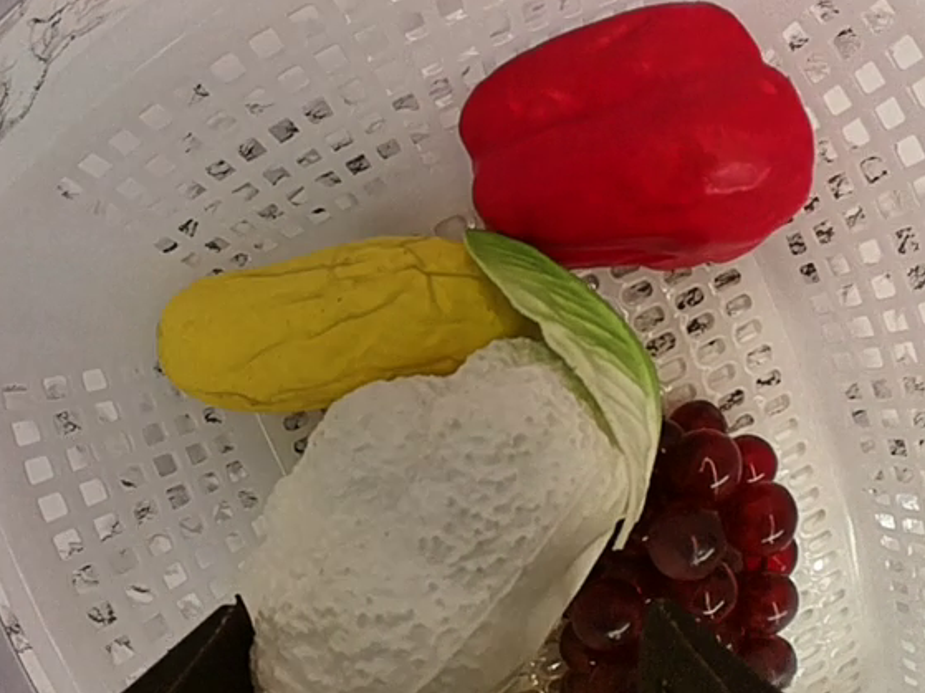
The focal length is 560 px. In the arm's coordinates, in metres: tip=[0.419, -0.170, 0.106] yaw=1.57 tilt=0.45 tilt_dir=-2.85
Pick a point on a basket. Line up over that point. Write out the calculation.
Basket: pixel (196, 108)
Where the gripper would land: (445, 637)
Offset right in the image ≈ -0.058 m
Offset up in the image ≈ 0.109 m
Image right, in the arm's axes = (cos(yaw), sin(yaw)) = (cos(1.57), sin(1.57)) = (0.001, 1.000)
Image up, in the arm's axes = (-sin(yaw), cos(yaw)) = (-1.000, 0.001)
Move = offset right × image right + offset up × image up = -0.058 × (0.001, 1.000) + 0.109 × (-1.000, 0.001) = (-0.109, -0.058) m
Target = tip + move = (0.419, -0.170) + (-0.109, -0.058) = (0.310, -0.228) m
Distance to move = √((-0.109)² + (-0.058)²) = 0.123 m
Lined up to begin with (within 0.02 m)? 0.123 ≥ 0.02, so no
